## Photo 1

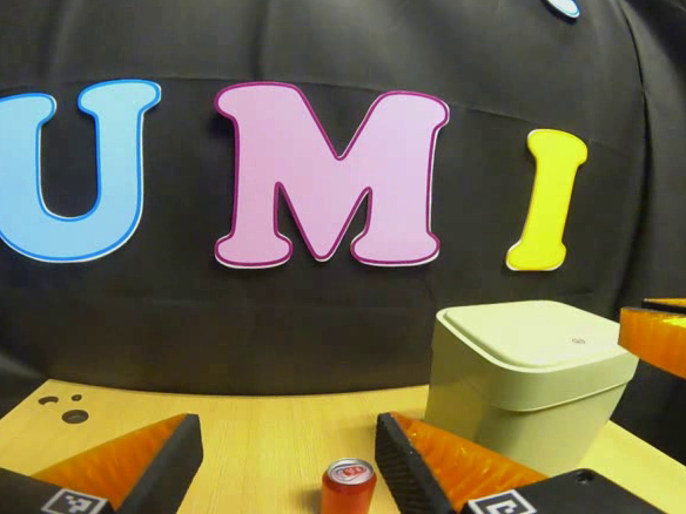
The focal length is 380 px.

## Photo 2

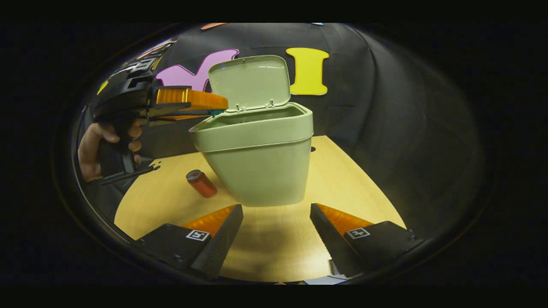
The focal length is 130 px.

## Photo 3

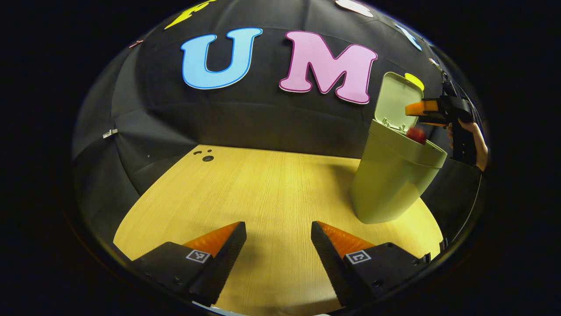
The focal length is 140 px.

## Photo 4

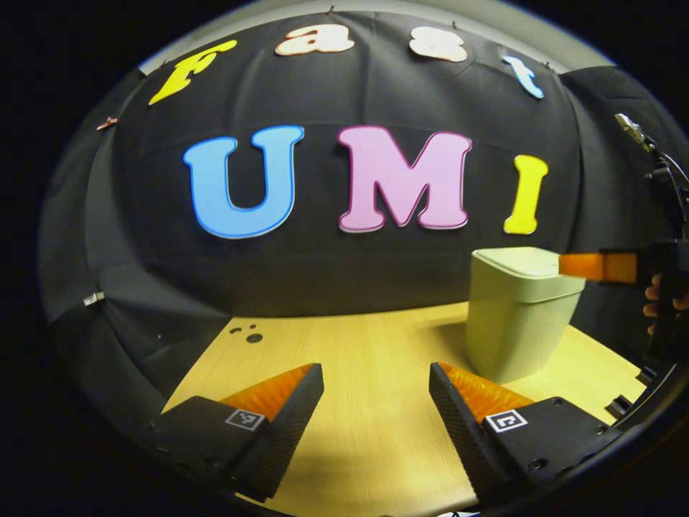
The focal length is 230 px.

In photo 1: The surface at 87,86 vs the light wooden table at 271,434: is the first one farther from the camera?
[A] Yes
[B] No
B
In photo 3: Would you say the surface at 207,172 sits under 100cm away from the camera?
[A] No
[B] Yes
B
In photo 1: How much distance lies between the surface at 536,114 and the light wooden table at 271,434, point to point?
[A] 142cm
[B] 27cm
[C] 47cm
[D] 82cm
D
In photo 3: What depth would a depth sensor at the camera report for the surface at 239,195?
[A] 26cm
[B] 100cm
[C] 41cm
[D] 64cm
C
